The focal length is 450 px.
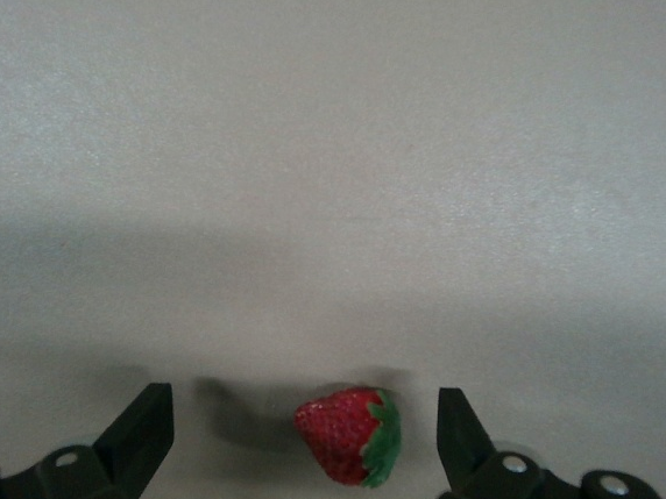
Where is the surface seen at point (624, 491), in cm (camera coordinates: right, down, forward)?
(6.1, 5.0, 9.4)

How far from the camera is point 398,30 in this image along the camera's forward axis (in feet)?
0.535

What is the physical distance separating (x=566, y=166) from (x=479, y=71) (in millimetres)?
49

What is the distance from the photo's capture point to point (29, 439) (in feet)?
0.526

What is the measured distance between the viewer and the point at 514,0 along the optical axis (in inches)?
6.51

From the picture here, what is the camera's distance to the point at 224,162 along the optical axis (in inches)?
6.33

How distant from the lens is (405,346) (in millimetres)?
167

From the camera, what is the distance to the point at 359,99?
0.535ft

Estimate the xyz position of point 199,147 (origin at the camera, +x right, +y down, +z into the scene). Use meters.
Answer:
(-0.047, -0.037, 0.160)

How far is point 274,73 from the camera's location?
161mm

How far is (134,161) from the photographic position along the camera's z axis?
0.521 ft

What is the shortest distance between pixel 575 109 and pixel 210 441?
0.183 meters

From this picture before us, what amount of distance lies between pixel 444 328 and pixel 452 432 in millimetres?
44

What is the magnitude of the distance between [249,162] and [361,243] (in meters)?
0.050

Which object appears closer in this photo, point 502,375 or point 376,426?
point 376,426

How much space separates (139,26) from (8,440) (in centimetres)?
15.4

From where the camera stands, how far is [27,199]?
0.157 meters

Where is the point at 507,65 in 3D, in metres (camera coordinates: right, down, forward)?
(0.065, -0.069, 0.166)

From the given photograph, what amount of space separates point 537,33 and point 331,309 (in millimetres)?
129
